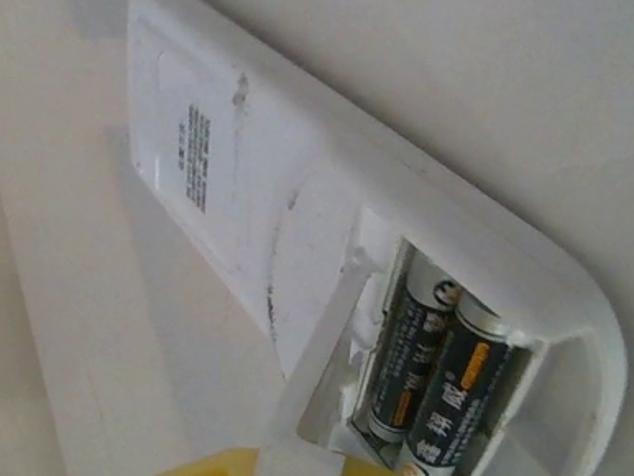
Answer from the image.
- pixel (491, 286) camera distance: 8.7 cm
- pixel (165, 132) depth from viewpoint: 16.8 cm
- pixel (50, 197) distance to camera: 38.7 cm
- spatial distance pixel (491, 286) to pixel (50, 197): 35.5 cm
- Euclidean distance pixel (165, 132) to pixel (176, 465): 15.8 cm
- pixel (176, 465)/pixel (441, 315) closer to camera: pixel (441, 315)
